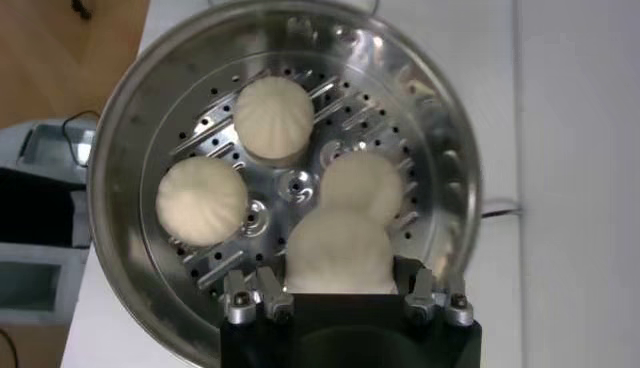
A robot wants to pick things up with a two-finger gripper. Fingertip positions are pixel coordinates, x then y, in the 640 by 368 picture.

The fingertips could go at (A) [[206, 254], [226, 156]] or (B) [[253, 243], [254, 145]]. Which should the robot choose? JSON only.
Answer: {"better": "A", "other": "slips"}

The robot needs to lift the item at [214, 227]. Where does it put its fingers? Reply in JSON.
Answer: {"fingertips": [[179, 248], [233, 158]]}

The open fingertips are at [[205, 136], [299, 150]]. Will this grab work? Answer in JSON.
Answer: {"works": false, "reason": "slips"}

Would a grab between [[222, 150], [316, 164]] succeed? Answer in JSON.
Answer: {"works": false, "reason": "slips"}

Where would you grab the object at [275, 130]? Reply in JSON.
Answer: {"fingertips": [[226, 129], [321, 115]]}

